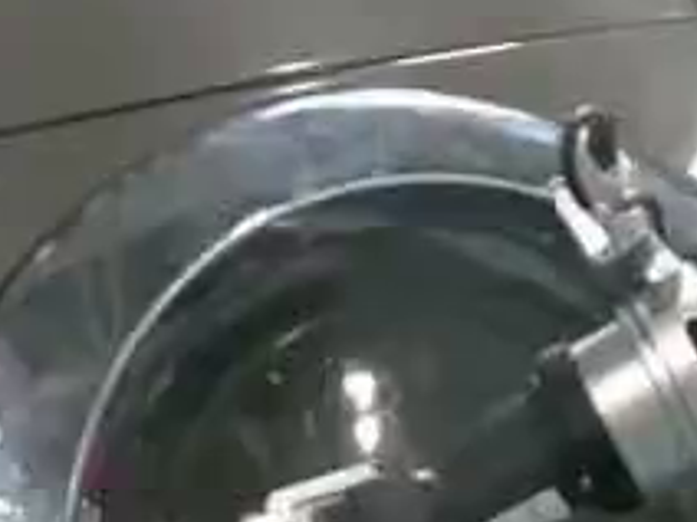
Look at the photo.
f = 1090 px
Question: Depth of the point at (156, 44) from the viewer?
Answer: 666 millimeters

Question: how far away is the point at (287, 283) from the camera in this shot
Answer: 612 millimeters

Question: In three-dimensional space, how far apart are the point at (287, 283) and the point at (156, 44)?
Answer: 166 millimeters

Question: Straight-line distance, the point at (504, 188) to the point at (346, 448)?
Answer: 176 millimeters

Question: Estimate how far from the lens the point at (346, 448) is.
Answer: 597 millimeters

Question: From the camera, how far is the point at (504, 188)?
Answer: 635 millimeters

